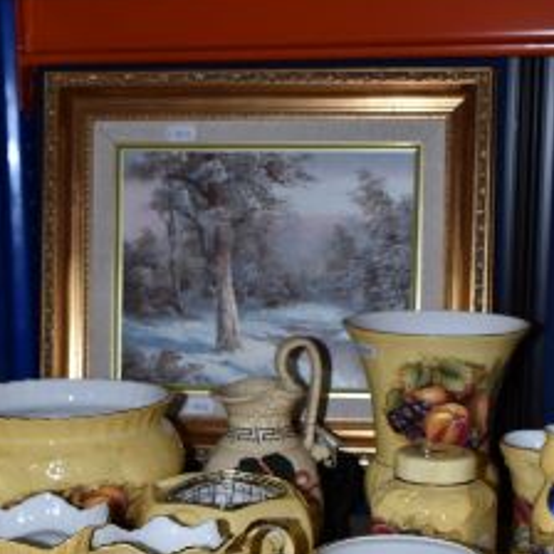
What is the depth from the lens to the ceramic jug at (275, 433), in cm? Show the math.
Edge pixels: (315, 338), (316, 512)
Physical size across the line of sight ≈ 14.4 cm
Apparent size = √((316 - 315)² + (512 - 338)²) = 174 px
Focal length ≈ 1590 px
Depth = focal length × physical size / apparent size = 1590 × 14.4 / 174 = 131.6 cm
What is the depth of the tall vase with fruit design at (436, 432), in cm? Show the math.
Edge pixels: (445, 309), (445, 538)
Physical size across the line of sight ≈ 18.8 cm
Apparent size = 538 - 309 = 229 px
Depth = focal length × physical size / apparent size = 1590 × 18.8 / 229 = 130.5 cm
